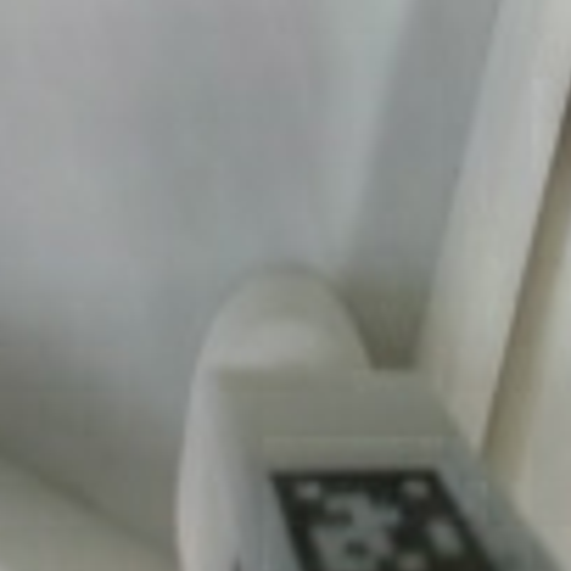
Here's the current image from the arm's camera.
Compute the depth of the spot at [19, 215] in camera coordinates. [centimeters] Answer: 15.5 cm or so.
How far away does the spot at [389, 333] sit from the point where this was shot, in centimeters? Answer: The spot at [389, 333] sits about 15.9 cm away.
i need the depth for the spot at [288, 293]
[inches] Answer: 6.0 in.
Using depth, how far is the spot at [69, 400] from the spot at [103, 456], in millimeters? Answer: ~8 mm
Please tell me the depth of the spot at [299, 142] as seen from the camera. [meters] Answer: It's roughly 0.155 m from the lens.
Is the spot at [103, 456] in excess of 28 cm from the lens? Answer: nope
